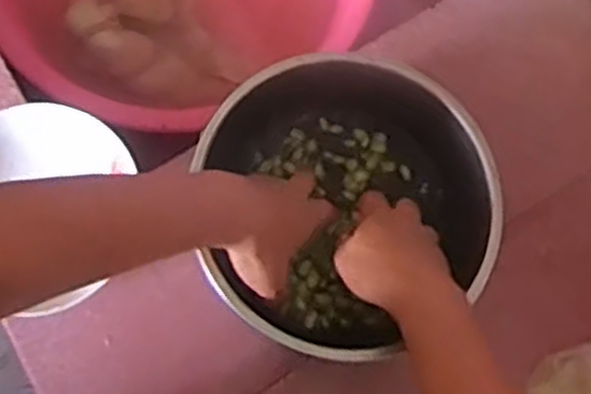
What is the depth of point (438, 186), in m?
0.59
